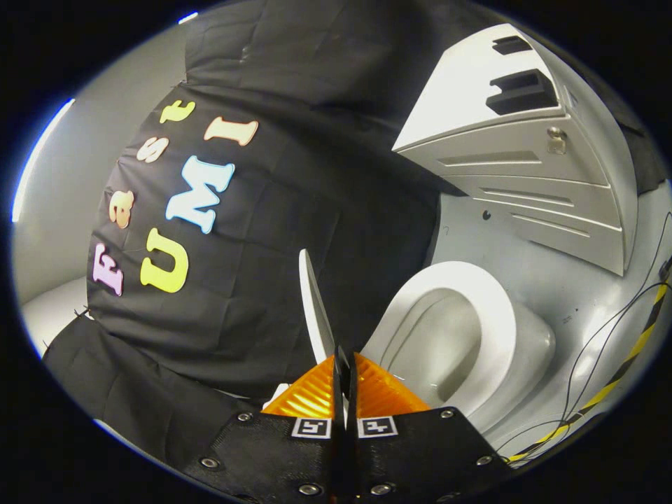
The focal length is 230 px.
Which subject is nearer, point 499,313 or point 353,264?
point 499,313

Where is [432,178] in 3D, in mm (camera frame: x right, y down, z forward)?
(513, -463, 1101)

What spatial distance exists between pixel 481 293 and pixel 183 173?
1.234 m

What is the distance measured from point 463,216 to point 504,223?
0.278m

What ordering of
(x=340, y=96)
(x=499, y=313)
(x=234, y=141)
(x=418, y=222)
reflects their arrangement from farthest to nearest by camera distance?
(x=418, y=222) > (x=234, y=141) > (x=340, y=96) > (x=499, y=313)

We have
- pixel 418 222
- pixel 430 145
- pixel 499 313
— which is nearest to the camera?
pixel 499 313

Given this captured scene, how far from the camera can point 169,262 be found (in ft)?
2.913

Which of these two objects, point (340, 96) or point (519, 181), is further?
point (340, 96)

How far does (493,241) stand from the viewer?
775 mm

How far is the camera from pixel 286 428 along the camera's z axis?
0.196 feet

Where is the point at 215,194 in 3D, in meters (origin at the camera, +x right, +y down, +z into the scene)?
(-0.553, -0.301, 0.918)

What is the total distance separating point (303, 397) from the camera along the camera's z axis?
0.090m

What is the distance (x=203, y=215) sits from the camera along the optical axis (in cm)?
91.1

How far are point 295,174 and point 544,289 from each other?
110.7 centimetres

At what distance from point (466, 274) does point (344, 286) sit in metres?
0.772

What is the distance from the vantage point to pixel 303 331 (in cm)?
103.1

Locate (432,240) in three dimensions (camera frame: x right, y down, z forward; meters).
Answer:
(0.515, -0.075, 1.148)

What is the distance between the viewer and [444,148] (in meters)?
0.310

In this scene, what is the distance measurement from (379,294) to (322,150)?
861 millimetres

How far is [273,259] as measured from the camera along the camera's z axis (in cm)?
99.0

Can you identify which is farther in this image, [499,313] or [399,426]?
[499,313]

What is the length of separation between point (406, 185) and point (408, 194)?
62 mm

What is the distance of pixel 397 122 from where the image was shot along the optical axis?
83.4 centimetres
